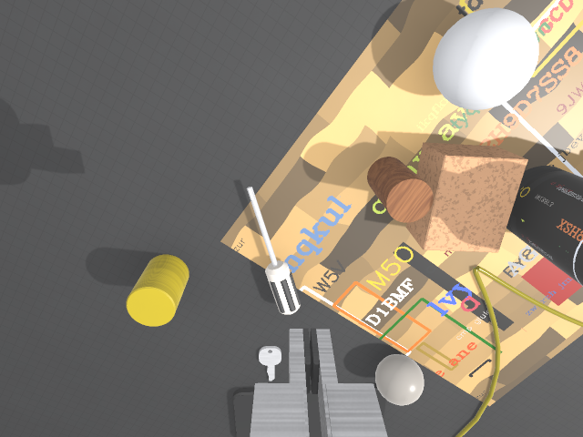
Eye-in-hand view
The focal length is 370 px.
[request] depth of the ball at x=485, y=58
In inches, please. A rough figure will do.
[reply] 8 in.
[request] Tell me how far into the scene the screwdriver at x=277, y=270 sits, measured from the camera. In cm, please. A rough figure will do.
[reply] 29 cm.
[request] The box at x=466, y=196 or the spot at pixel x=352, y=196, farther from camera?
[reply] The spot at pixel x=352, y=196.
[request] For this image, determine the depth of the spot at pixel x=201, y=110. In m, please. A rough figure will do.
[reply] 0.26 m.
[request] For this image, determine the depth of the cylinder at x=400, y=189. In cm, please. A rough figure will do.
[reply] 23 cm.
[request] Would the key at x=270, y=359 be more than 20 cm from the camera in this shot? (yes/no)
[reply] Yes.
